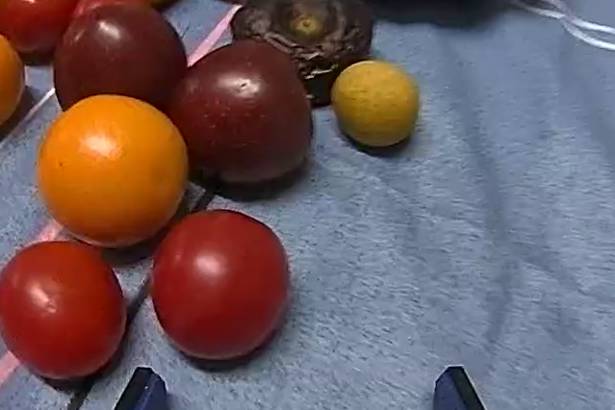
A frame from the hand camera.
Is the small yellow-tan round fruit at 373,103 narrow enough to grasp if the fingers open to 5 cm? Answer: yep
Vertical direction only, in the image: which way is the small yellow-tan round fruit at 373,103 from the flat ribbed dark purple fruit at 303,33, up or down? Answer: down
